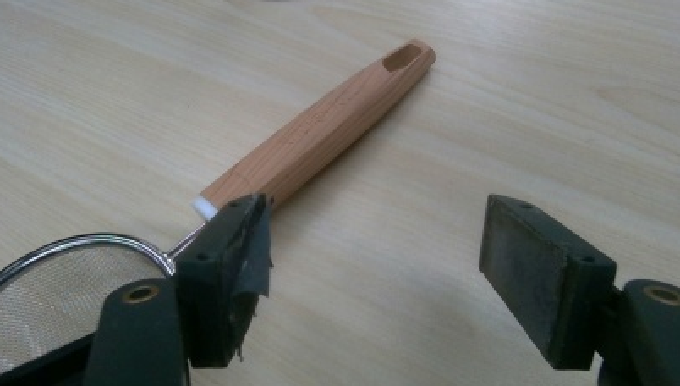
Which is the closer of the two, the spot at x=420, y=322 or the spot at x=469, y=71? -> The spot at x=420, y=322
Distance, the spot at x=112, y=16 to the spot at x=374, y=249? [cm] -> About 20.6cm
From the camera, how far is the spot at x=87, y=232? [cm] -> About 15.2cm
